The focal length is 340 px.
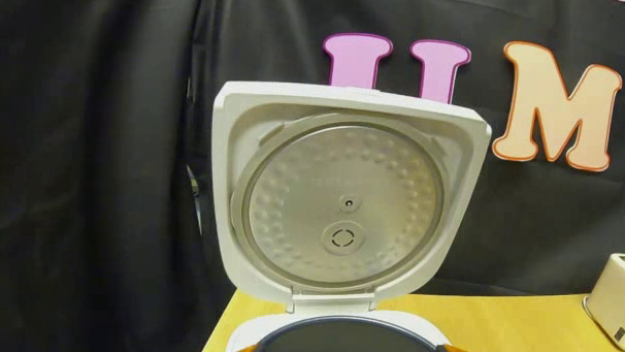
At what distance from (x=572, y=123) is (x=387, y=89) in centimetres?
42.2

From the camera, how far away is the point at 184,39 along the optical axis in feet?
1.944

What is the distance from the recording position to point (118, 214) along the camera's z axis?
0.536 metres

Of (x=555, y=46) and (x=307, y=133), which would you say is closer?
(x=307, y=133)

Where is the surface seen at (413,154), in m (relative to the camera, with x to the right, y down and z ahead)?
(0.080, -0.021, 0.256)

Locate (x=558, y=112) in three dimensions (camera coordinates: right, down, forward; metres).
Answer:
(0.510, -0.173, 0.544)

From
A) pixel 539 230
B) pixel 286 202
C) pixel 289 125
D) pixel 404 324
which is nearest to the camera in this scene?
pixel 289 125

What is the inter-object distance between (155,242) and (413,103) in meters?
0.584

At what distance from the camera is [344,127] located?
24.2cm

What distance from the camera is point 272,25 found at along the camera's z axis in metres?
0.654

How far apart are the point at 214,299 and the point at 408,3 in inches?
35.34

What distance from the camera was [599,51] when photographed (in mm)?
483

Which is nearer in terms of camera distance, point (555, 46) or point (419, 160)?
point (419, 160)

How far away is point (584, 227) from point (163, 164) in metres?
0.964

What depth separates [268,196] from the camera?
26.7 centimetres

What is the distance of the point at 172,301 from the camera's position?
65.4 centimetres

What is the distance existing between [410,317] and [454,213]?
144mm

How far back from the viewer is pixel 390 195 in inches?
10.80

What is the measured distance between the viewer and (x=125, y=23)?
0.461 metres

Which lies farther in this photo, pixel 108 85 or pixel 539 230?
pixel 539 230

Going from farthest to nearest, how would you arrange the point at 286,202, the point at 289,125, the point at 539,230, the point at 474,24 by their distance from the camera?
the point at 539,230 → the point at 474,24 → the point at 286,202 → the point at 289,125

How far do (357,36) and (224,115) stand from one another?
1.698 ft

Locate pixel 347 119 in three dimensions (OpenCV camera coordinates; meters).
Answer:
(0.024, -0.048, 0.237)
